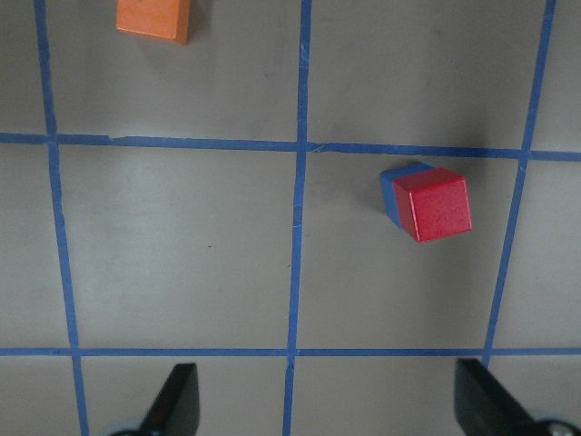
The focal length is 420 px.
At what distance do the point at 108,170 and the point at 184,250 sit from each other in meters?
0.11

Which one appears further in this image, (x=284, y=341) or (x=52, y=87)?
(x=284, y=341)

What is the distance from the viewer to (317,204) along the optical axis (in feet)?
1.47

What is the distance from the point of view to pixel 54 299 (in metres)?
0.46

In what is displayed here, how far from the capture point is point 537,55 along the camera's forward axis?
0.42 m

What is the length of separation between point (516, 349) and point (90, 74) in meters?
0.56

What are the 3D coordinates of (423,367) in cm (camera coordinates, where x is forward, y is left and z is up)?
(51.0, -15.8, -18.0)

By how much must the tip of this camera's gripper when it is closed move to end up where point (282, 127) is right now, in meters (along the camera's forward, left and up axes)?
(0.262, 0.021, 0.148)

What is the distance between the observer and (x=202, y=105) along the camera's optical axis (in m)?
0.41

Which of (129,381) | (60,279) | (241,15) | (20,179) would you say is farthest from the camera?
(129,381)

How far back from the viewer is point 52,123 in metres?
0.41

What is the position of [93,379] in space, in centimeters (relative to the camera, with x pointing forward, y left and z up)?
(48.7, 23.0, -18.6)

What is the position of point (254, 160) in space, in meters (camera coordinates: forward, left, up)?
(0.429, 0.038, 0.059)

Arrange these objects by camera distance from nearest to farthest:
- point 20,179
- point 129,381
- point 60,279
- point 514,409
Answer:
point 514,409
point 20,179
point 60,279
point 129,381

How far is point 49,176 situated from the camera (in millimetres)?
421

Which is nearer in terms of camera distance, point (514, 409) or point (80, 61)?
point (514, 409)

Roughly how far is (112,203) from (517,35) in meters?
0.44

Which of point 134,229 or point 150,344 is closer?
point 134,229

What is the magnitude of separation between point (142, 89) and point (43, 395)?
0.37m

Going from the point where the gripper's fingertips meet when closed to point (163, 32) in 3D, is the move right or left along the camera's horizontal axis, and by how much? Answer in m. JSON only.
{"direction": "left", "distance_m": 0.118}

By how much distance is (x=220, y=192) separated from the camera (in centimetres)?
43.6

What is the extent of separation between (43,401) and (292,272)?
332 mm

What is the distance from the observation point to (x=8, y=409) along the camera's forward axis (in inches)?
19.36

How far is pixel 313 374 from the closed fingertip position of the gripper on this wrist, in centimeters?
36.7

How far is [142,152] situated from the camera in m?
0.42

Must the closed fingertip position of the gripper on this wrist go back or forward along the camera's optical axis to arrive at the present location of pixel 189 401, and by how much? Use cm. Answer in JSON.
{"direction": "back", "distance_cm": 2.7}

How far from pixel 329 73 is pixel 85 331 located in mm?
382
